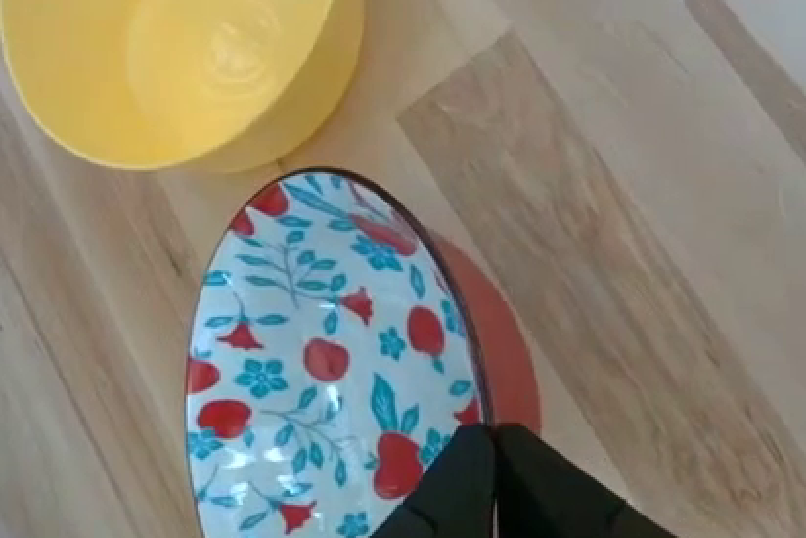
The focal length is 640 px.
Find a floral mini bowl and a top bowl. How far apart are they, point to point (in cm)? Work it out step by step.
Floral mini bowl: at (337, 388), depth ≈ 18.7 cm
Top bowl: at (171, 77), depth ≈ 23.0 cm
Offset across the image ≈ 13.0 cm
Depth offset = 23.0 − 18.7 = 4.3 cm
Straight-line distance = √(offset across the image² + depth offset²) = √(13.0² + 4.3²) = 13.7 cm
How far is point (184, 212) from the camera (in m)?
0.232
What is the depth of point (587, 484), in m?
0.082
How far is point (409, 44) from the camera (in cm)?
21.0
